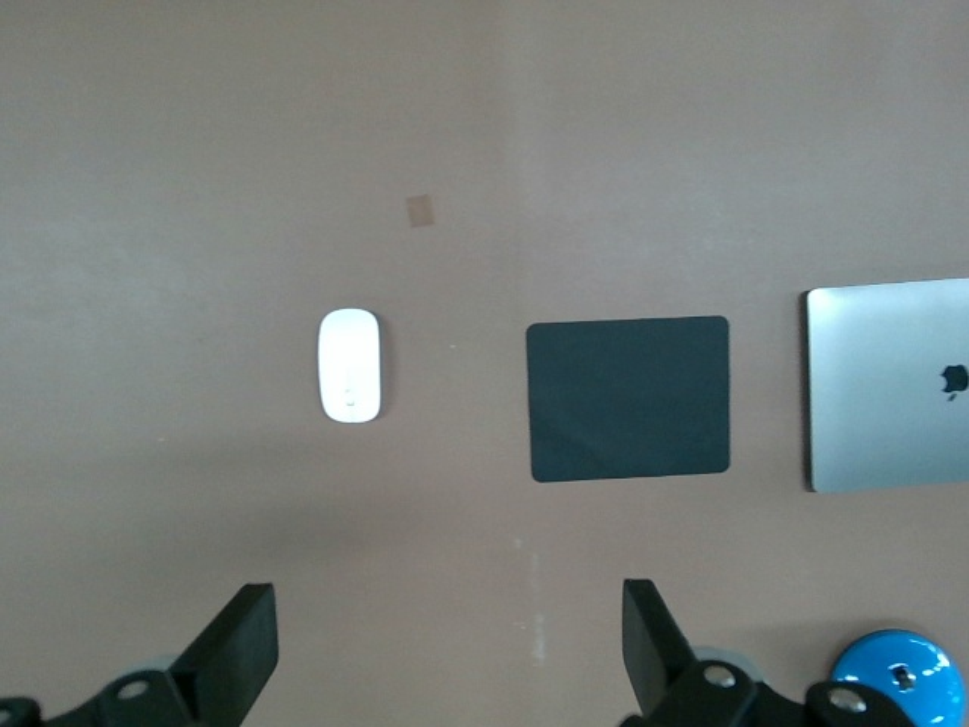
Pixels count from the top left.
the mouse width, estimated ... 60 mm
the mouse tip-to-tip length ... 113 mm
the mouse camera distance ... 579 mm
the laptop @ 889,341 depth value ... 598 mm
